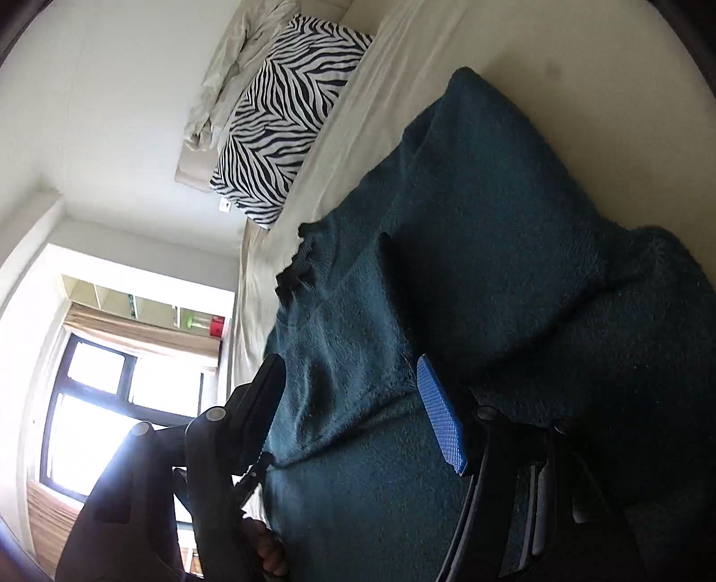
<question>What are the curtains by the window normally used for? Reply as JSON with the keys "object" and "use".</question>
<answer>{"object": "curtains", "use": "blocking light and giving privacy"}</answer>
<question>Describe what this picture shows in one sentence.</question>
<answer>A gripper with black fingers reaches over dark teal fabric spread on a bed, with a patterned pillow and a bright window in the background.</answer>
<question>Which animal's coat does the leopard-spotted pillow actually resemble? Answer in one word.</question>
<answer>Zebra</answer>
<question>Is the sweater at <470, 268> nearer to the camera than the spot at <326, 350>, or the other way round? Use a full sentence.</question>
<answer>Weighing the spot at <326, 350> against the sweater at <470, 268> for camera distance, the nearer is the sweater at <470, 268>.</answer>
